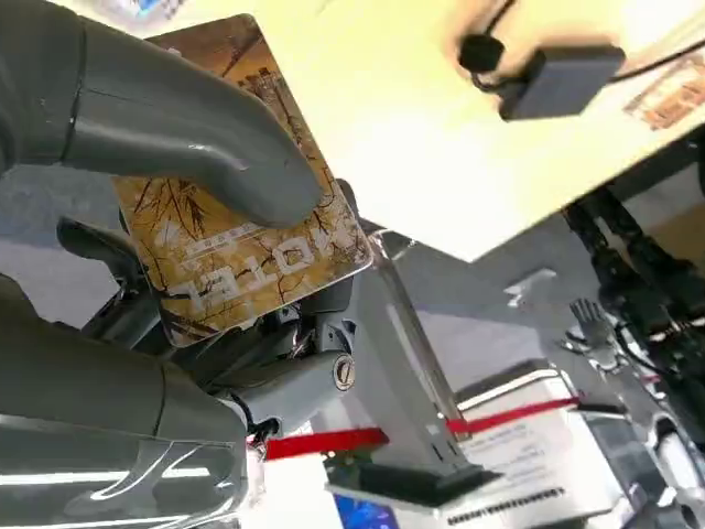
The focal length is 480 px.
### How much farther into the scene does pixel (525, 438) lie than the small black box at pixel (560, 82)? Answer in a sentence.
Pixel (525, 438) is farther by 6.83 m.

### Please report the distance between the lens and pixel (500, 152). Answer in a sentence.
It's about 0.42 m away.

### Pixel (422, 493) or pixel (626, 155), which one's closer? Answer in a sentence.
Pixel (626, 155) is closer to the camera.

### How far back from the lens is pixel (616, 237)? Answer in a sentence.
That's 2.12 m.

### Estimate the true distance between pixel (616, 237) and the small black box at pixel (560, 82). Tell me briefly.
Around 2.03 m, point to point.

